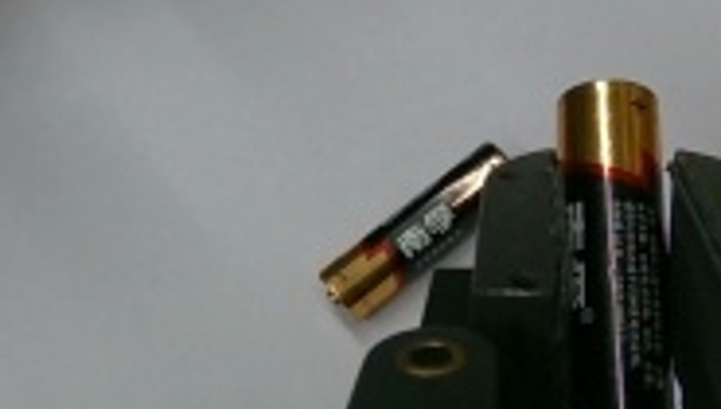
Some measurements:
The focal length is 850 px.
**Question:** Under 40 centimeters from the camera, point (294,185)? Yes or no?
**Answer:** yes

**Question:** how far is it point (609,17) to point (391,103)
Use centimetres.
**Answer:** 6.1

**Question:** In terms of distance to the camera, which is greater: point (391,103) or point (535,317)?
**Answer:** point (391,103)

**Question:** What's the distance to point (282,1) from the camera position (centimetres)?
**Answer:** 25.4

